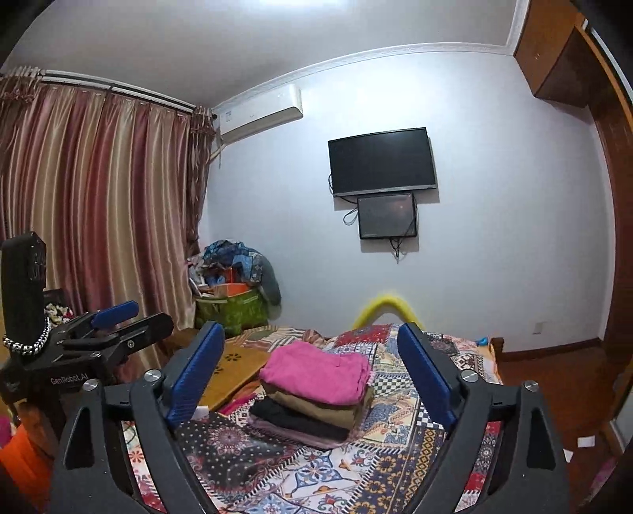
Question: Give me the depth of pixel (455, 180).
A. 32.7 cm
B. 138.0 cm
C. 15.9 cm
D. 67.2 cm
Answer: B

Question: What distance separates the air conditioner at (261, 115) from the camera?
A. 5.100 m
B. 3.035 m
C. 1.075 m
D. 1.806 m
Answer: D

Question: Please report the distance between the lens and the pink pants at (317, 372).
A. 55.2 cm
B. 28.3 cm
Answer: A

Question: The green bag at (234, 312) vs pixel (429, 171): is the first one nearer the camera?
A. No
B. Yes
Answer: A

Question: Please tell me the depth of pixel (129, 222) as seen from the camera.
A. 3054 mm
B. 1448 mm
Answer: B

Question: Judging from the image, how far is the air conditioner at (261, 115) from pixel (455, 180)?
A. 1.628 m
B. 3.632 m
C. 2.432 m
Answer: A

